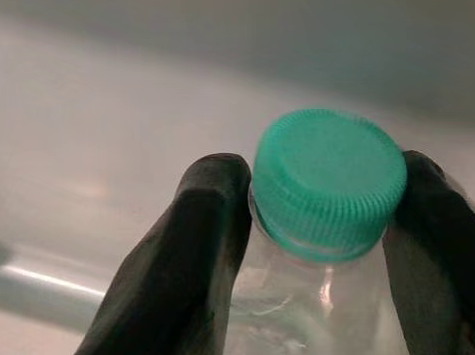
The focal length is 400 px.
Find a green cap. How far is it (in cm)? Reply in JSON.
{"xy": [330, 172], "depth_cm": 7.8}
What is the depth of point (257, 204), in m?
0.081
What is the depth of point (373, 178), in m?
0.079
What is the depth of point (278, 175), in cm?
7.8
